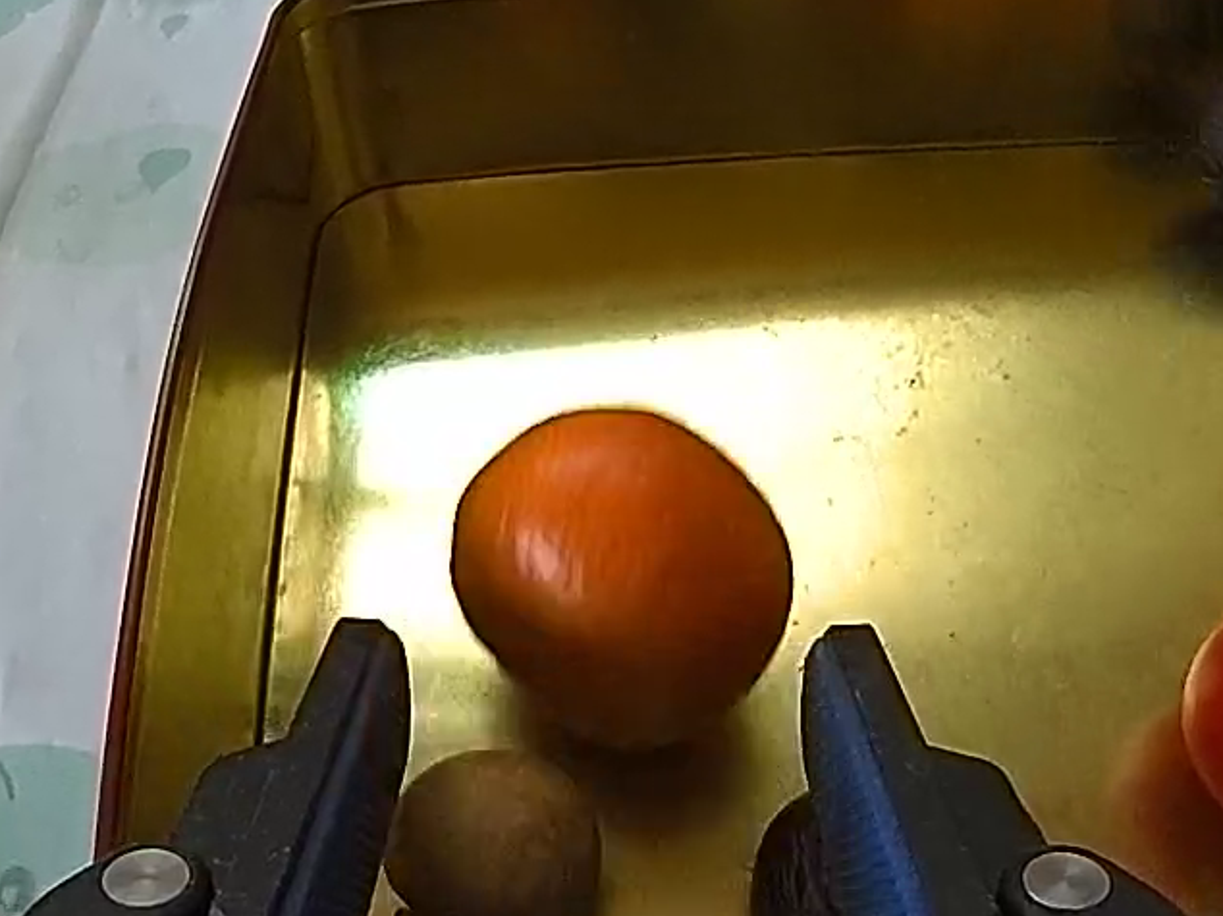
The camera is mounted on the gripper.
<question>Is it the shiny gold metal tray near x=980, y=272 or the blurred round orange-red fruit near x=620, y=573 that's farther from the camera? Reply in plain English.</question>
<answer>That would be the shiny gold metal tray.</answer>
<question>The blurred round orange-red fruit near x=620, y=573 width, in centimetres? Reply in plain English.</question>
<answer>The blurred round orange-red fruit near x=620, y=573: about 4.0 cm.</answer>
